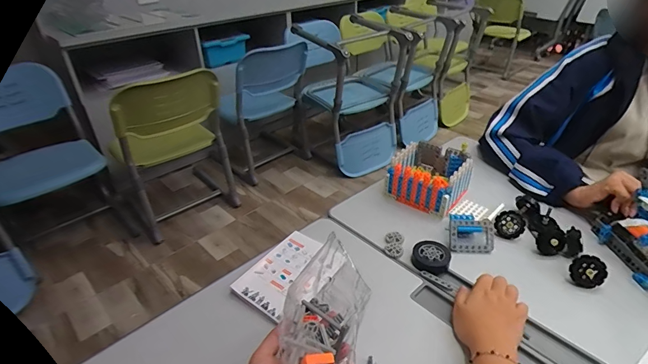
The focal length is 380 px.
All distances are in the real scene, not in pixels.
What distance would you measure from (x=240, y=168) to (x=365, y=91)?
801 millimetres

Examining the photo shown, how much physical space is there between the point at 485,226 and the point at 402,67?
1.347 metres

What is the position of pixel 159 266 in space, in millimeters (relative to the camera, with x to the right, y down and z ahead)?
(-624, 322, 1424)

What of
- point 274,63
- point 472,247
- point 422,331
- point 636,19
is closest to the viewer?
point 422,331

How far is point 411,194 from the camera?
0.708 meters

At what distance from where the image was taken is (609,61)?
30.92 inches

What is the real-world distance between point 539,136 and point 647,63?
9.55 inches

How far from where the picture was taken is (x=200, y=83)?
135.2cm

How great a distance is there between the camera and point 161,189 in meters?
1.839

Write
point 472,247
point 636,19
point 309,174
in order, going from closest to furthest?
point 472,247 → point 636,19 → point 309,174

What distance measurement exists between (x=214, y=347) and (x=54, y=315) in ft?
3.330

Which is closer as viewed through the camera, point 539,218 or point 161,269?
point 539,218

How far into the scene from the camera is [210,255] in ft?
4.918

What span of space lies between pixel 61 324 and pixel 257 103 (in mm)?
1130

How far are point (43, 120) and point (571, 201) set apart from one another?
1.686 meters

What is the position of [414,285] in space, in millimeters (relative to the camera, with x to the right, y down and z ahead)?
(137, 156, 567)

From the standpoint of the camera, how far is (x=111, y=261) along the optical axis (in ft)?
4.748

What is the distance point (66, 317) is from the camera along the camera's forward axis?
1.236m

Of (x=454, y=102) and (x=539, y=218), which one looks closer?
(x=539, y=218)

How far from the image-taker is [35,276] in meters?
1.305

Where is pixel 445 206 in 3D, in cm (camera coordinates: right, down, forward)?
(22.2, 4.4, 68.2)

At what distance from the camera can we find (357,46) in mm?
2159

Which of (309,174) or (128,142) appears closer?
(128,142)
